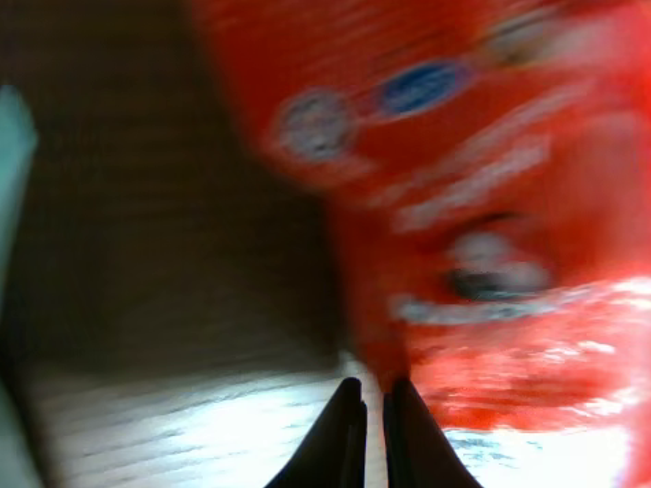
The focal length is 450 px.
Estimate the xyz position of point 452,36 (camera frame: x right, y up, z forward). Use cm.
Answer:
(2.1, 3.4, 7.1)

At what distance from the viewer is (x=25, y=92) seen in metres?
0.071

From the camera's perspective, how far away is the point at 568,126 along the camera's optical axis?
0.079 meters

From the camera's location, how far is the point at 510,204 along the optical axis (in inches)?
3.23

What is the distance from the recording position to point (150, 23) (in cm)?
7.1

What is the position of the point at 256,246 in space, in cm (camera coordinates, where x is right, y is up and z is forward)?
(-1.3, 0.0, 8.8)

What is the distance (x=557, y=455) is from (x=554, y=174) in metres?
0.072

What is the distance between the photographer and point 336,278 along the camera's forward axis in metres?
0.094

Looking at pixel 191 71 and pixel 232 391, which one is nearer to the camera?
pixel 191 71

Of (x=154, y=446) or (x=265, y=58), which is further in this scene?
(x=154, y=446)

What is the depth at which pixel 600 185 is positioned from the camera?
0.281 ft

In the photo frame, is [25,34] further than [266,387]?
No

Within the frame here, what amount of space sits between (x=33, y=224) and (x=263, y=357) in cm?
4.8

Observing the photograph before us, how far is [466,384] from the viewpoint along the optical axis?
93 millimetres

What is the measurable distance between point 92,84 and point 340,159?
40 millimetres

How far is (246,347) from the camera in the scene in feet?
0.313

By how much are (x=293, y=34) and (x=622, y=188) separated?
7.3 centimetres

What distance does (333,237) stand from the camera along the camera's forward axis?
91 mm

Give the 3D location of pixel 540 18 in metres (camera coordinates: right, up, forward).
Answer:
(0.036, 0.038, 0.072)

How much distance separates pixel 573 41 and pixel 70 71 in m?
0.082

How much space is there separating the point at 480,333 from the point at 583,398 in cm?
3.5
